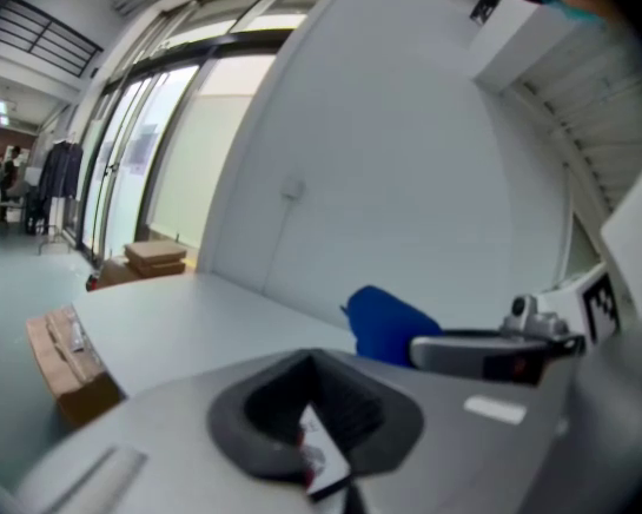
### How far from the camera would you say the cloth @ [389, 323] is, in m? A rough figure will do.
0.13

### distance camera the point at [263, 175]
I need it in m. A rough figure will do.
0.75

### Out of the point at [193, 368] and the point at [174, 156], which one is the farther away?
point at [174, 156]

### How far off is the point at [267, 202] from whoever took this picture, in m? A rough figure will do.
0.76

